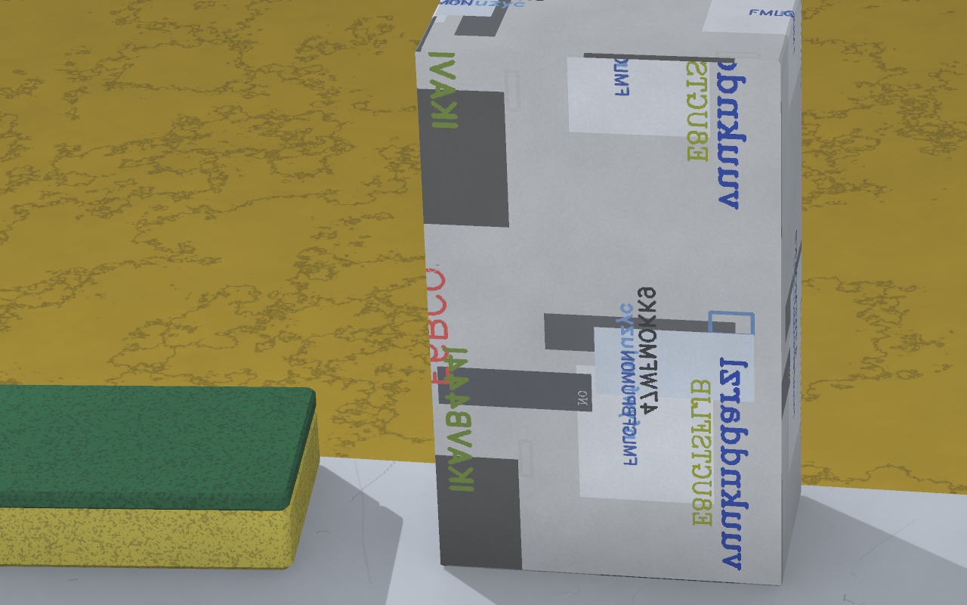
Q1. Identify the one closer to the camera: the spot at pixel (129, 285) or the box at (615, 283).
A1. box at (615, 283)

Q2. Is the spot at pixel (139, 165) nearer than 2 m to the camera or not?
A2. nope

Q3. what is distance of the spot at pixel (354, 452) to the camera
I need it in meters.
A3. 2.69

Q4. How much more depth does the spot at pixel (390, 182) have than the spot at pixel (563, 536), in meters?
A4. 1.99

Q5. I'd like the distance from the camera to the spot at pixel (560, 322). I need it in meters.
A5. 1.08

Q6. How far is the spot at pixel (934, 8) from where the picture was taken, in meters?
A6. 3.40

